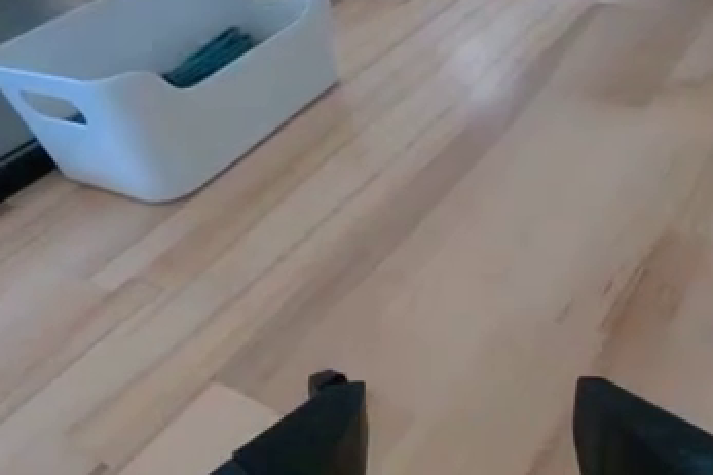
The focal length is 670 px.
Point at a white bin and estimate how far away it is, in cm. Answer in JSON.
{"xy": [157, 134], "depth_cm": 37.2}
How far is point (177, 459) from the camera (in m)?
0.26
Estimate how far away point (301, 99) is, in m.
0.46
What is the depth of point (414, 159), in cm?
39.4
